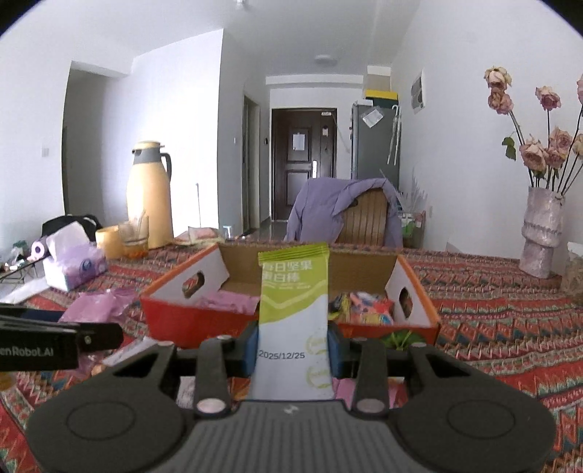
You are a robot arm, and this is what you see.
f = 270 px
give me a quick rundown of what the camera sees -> A table with a floral cloth holds an open red box with a pale inside and some items in it, and a green and white packet is in front of the box near the gripper. A tall cream jug with a dark handle and some smaller items are on the left, and a vase of pink flowers is on the right. Behind are white walls, a chair with a purplish-grey cloth over it, and a dark door.
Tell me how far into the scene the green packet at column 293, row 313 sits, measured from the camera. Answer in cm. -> 14 cm
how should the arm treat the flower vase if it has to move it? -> Grip the vase body gently, keep it upright
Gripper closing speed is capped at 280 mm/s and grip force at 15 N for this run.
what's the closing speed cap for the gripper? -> 280 mm/s
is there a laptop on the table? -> No, none in view
